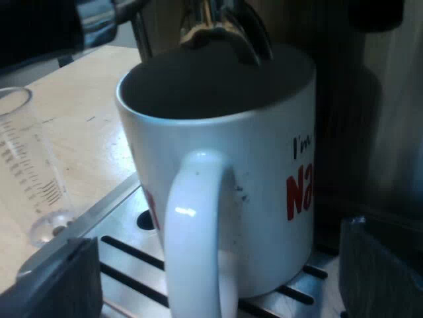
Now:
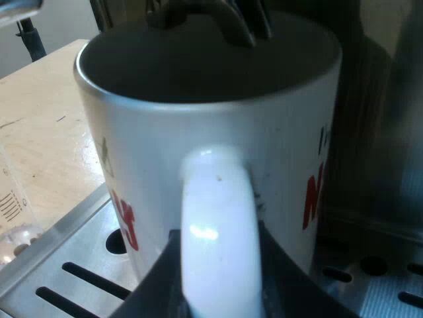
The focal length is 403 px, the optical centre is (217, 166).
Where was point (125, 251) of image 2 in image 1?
[153, 228]
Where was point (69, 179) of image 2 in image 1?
[99, 172]
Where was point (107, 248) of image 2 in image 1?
[138, 225]
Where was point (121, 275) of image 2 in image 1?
[149, 246]
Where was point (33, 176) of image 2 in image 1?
[67, 169]
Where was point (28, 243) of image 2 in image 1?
[65, 225]
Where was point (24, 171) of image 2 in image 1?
[59, 165]
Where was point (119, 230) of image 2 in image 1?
[148, 211]
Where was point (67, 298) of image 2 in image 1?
[105, 263]
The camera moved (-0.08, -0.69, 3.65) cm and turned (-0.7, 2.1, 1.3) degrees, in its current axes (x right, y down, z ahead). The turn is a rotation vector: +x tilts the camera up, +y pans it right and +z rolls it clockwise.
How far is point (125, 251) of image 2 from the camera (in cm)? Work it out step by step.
Same point in image 1: (153, 228)
Lens distortion: small
Without the rotation = (153, 228) rotated by (0.7, -2.1, -1.3) degrees = (139, 225)
Parallax in y = 225 - 251 = -26 px
Pixels from centre = 225 - 166 = 59 px
Depth = (focal length * move down - pixels from centre * move ahead) / parallax = (403 * (-0.69) - 59 * 3.65) / (-26) = (-278.07 - 215.35) / (-26) = -493.42 / (-26) = 19.0 cm
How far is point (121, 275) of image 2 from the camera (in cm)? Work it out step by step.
Same point in image 1: (149, 246)
Lens distortion: small
Without the rotation = (149, 246) rotated by (0.7, -2.1, -1.3) degrees = (136, 243)
Parallax in y = 243 - 275 = -32 px
Pixels from centre = 243 - 166 = 77 px
Depth = (focal length * move down - pixels from centre * move ahead) / parallax = (403 * (-0.69) - 77 * 3.65) / (-32) = (-278.07 - 281.05) / (-32) = -559.12 / (-32) = 17.5 cm
